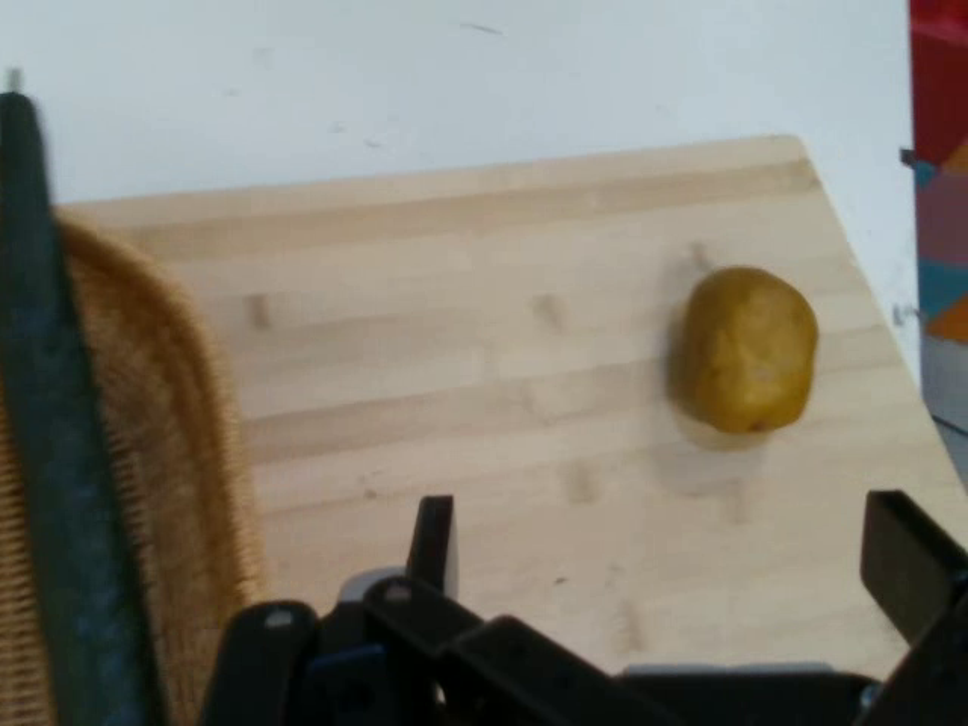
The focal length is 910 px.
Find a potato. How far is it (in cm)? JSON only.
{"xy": [744, 348], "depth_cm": 44.0}
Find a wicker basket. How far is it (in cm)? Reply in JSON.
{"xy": [168, 456], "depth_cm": 40.6}
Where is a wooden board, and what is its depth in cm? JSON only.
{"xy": [499, 380], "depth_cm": 47.7}
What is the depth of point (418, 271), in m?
0.502
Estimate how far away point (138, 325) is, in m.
0.410
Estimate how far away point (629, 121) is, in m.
0.594
